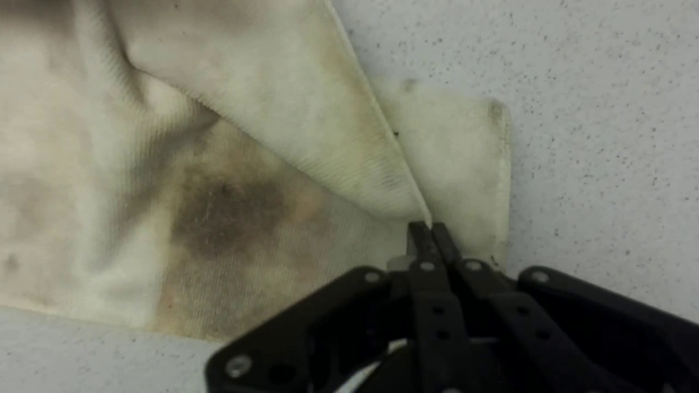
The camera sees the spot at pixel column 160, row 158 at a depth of 8.4 inches.
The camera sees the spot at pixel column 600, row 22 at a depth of 7.9 inches.
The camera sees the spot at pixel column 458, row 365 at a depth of 3.1 inches.
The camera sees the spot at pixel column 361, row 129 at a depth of 7.7 inches.
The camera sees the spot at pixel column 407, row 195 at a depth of 7.8 inches.
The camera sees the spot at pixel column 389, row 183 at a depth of 7.8 inches.
